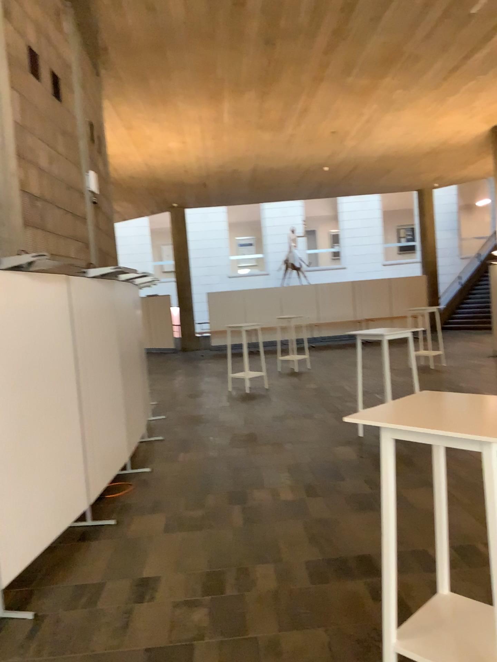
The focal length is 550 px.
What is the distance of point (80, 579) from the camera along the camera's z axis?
334 cm

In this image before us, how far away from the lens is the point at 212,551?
3.58 meters

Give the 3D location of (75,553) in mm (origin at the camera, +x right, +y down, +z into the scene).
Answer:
(-1153, 1538, 3680)

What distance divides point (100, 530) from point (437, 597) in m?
2.56

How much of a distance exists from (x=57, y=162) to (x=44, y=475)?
9.15 feet

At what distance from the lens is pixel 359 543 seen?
11.5ft

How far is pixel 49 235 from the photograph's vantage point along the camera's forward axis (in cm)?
456

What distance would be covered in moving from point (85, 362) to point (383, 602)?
10.2ft

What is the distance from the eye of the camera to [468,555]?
126 inches

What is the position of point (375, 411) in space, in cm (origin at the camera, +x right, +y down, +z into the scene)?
(47, 32, 204)

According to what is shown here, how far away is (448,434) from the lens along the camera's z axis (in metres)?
1.80

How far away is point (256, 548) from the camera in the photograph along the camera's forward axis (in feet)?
11.7

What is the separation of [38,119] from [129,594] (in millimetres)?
3629

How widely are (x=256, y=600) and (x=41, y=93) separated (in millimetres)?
4139

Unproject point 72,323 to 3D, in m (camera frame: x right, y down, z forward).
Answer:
(-1.35, 0.00, 4.25)

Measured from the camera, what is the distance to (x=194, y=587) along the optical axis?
10.4 feet

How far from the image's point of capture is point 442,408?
2084 millimetres
